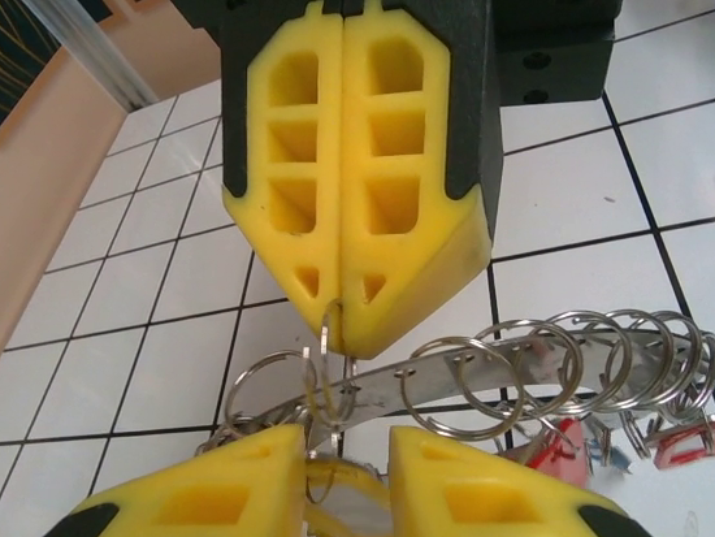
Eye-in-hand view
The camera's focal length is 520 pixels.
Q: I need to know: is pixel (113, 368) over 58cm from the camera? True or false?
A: false
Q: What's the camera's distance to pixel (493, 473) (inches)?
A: 3in
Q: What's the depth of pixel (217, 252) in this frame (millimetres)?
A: 473mm
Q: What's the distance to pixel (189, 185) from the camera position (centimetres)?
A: 56cm
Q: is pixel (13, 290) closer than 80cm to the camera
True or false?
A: true
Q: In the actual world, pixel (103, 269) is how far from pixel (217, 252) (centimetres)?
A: 15cm
